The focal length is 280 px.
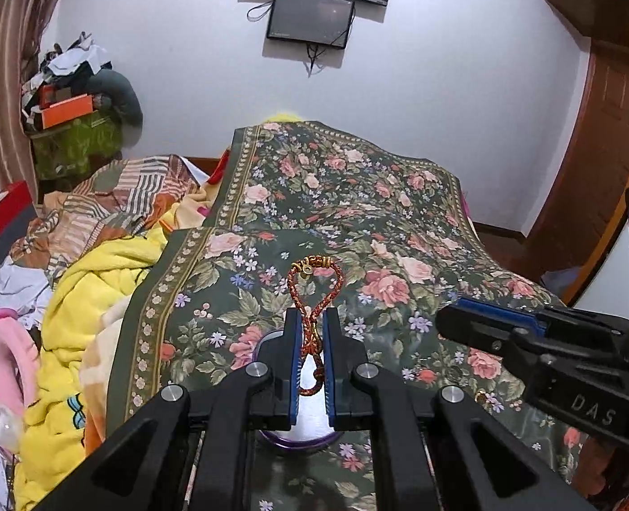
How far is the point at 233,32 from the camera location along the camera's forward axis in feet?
3.349

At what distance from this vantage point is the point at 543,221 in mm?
1657

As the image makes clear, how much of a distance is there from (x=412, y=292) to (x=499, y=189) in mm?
1949

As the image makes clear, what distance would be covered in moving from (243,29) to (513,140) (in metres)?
1.854

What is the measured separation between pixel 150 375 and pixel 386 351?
23.5cm

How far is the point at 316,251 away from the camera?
0.340 metres

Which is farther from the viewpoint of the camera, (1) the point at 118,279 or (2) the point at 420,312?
(1) the point at 118,279

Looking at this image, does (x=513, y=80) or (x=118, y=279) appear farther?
(x=513, y=80)

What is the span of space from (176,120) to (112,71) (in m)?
0.513

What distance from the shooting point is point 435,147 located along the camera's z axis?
1499mm

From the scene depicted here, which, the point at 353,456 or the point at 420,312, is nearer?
the point at 353,456

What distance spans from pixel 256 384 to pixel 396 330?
0.235 m

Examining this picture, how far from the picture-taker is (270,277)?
312 millimetres

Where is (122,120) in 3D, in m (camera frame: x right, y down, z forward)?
(-1.108, -0.769, 1.155)

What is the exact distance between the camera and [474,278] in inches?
14.12

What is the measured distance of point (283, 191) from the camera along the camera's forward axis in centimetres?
58.0

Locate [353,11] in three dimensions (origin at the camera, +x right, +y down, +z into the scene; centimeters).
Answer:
(19.3, -119.8, 95.1)

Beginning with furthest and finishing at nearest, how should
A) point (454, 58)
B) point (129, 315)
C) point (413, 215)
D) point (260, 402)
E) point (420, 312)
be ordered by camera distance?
point (454, 58) > point (413, 215) > point (420, 312) > point (129, 315) > point (260, 402)

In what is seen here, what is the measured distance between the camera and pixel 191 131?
4.414ft

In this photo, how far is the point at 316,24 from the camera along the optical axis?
3.218 feet

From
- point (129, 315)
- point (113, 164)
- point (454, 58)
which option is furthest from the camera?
point (454, 58)

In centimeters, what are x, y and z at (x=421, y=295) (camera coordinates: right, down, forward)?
(12.9, 4.9, 31.1)

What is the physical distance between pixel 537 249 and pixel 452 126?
1273 mm
